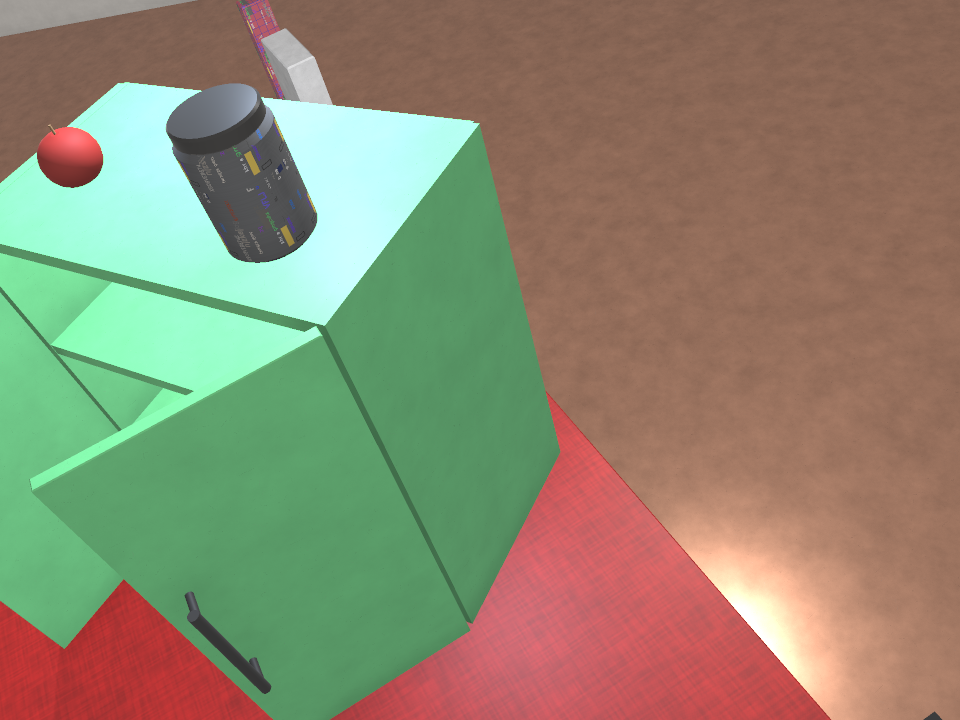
the jar seen at (242, 172) camera distance: 0.68 metres
range to the surface at (264, 289): 0.73 metres
the surface at (791, 711) vs the surface at (737, 98) nearer: the surface at (791, 711)
true distance the surface at (551, 468) to the jar seen at (242, 172): 0.65 metres
